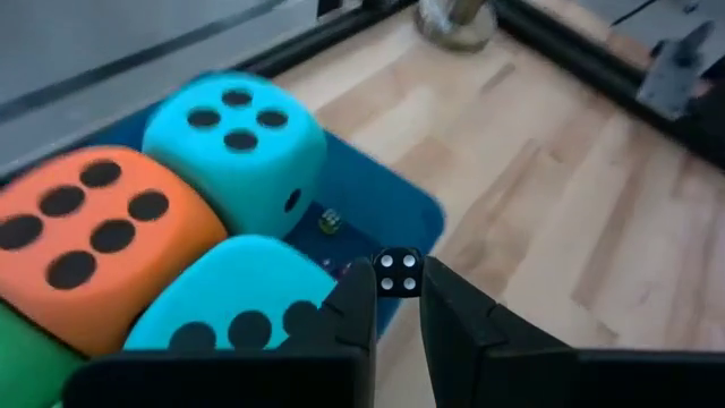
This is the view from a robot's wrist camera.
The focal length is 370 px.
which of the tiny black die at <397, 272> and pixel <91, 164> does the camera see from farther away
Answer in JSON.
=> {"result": "pixel <91, 164>"}
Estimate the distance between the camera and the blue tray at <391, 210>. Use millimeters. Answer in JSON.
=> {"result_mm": 244}
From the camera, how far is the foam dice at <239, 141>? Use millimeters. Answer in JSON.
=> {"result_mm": 190}
